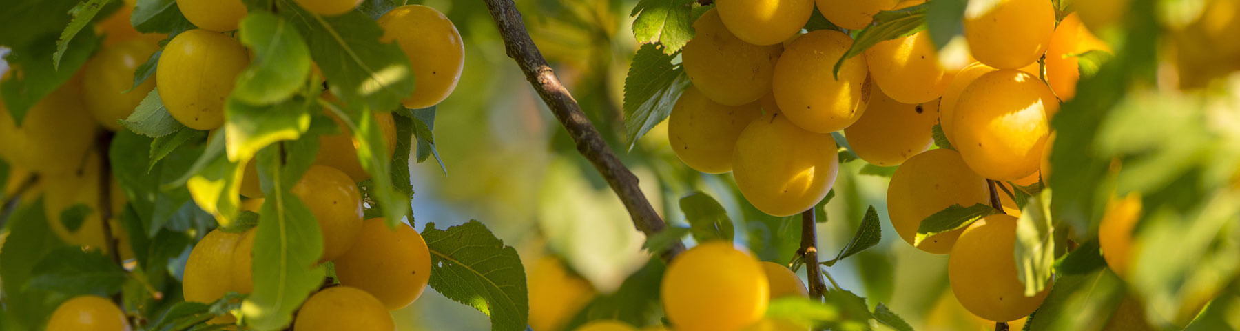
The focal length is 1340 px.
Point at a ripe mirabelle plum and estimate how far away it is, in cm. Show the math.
Pixel: (1004, 124)
Opposite edges: (987, 177), (1019, 72)
Span in the image = √((1019 - 987)² + (177 - 72)²) = 110 px
Real span ≈ 2.8 cm
Distance from the camera = focal length × real span / span in the image = 1340 × 2.8 / 110 = 34.1 cm
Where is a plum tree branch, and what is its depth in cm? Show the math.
Pixel: (811, 254)
Opposite edges: (805, 211), (818, 299)
Span in the image = √((818 - 805)² + (299 - 211)²) = 89 px
Real span ≈ 2.6 cm
Distance from the camera = focal length × real span / span in the image = 1340 × 2.6 / 89 = 39.1 cm
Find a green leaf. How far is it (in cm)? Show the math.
Pixel: (375, 163)
Opposite edges: (353, 113), (399, 221)
Span in the image = √((399 - 353)² + (221 - 113)²) = 117 px
Real span ≈ 2.5 cm
Distance from the camera = focal length × real span / span in the image = 1340 × 2.5 / 117 = 28.6 cm
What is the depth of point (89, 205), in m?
0.527
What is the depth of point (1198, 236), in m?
0.249
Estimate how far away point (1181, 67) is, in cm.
26.7
